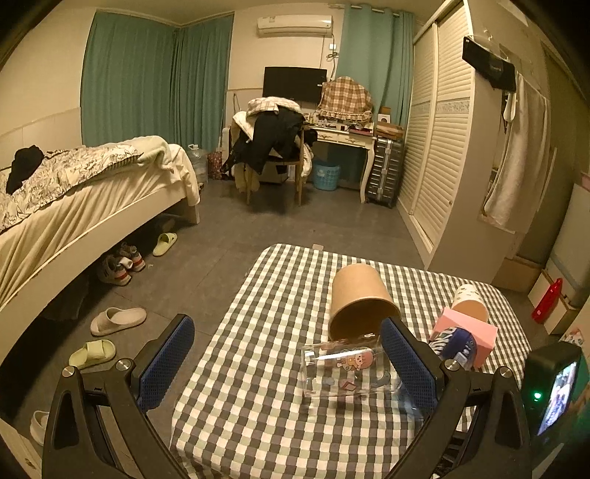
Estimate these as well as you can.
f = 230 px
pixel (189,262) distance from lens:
3.9 feet.
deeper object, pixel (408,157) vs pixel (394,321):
Pixel (408,157).
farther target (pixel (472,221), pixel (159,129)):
Pixel (159,129).
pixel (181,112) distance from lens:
8.6 feet.
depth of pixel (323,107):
6.7 feet.
